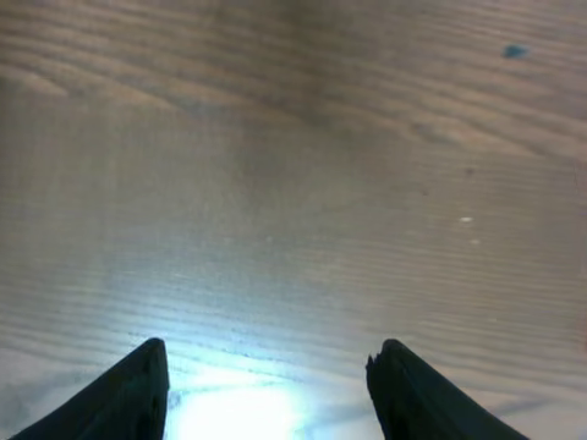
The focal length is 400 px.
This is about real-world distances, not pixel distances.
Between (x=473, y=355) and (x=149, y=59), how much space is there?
31.4 cm

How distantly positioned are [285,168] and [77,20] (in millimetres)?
175

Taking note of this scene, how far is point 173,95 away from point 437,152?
193 mm

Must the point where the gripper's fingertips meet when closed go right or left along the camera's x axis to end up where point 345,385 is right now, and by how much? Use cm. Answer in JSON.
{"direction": "right", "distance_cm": 4.4}

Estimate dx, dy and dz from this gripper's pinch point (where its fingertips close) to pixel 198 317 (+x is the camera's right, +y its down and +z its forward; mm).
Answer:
(-59, 33, 175)

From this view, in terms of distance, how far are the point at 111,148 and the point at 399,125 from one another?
0.203 m

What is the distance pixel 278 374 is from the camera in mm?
278

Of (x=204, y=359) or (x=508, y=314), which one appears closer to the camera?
(x=204, y=359)

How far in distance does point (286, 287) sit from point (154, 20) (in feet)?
0.682

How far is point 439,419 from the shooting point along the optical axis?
0.204ft

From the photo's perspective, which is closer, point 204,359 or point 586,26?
point 204,359

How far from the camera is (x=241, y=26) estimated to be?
0.909ft

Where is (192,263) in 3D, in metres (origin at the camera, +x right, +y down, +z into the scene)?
(-0.070, 0.030, 0.270)

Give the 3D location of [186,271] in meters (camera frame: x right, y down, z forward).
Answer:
(-0.074, 0.036, 0.270)

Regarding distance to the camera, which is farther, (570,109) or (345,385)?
(570,109)

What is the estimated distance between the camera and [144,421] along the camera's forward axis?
0.080m

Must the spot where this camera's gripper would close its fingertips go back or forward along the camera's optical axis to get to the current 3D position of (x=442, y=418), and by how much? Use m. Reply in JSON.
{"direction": "back", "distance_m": 0.033}

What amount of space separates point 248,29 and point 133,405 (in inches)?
10.47

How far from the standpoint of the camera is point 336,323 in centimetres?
28.4

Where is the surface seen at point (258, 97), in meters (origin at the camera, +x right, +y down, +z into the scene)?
(-0.025, -0.086, 0.278)

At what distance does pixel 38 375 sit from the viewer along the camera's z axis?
0.255 m

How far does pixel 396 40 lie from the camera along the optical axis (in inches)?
11.51

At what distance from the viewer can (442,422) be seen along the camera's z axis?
62 mm

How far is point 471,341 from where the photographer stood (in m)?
0.297

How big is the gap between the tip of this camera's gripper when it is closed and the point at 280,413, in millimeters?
209
